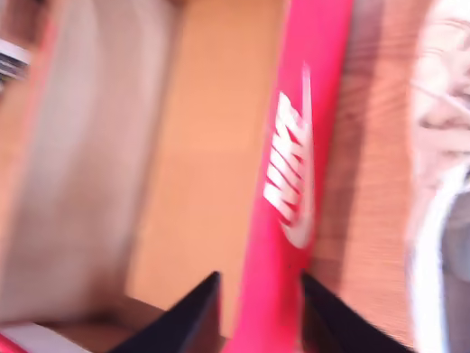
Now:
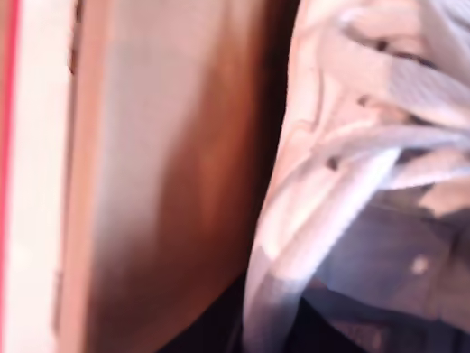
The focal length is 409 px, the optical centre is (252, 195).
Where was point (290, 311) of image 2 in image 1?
on the gripper
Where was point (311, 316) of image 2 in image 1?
on the gripper
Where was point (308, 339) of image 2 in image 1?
on the gripper
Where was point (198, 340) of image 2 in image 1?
on the gripper
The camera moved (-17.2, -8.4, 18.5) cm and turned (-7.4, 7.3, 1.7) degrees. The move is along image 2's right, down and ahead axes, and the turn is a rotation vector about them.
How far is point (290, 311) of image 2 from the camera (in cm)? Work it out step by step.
Same point in image 1: it moves with the camera, so can't triangulate
Depth ≈ 9.7 cm
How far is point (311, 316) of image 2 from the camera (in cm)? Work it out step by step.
Same point in image 1: it moves with the camera, so can't triangulate
Depth ≈ 9.8 cm
